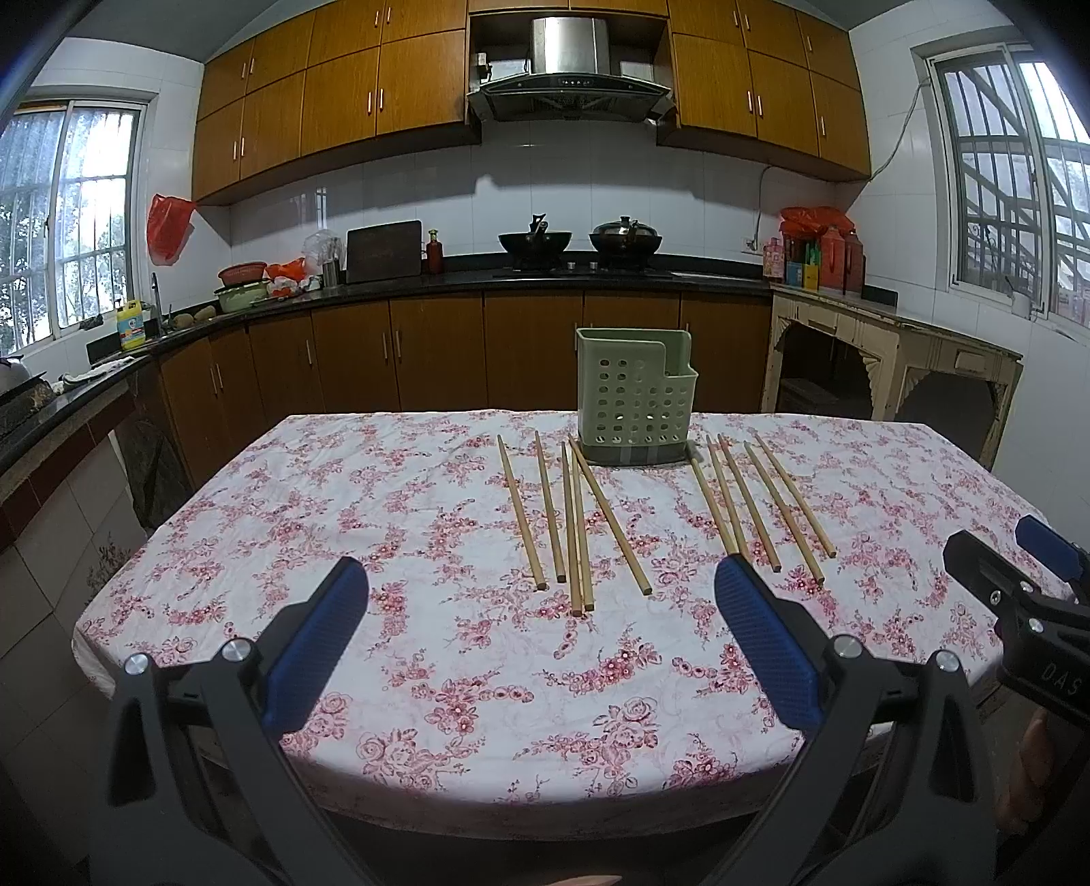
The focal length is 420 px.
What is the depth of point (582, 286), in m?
1.49
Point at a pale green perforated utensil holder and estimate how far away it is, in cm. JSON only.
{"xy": [637, 379], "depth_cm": 42.9}
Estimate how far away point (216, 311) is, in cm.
176.7
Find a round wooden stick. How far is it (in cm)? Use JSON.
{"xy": [800, 540], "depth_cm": 33.1}
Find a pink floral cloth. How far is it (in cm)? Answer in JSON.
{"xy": [475, 709], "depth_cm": 20.7}
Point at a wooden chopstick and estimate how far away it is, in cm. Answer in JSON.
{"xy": [520, 515], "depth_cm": 38.5}
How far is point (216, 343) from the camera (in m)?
1.33
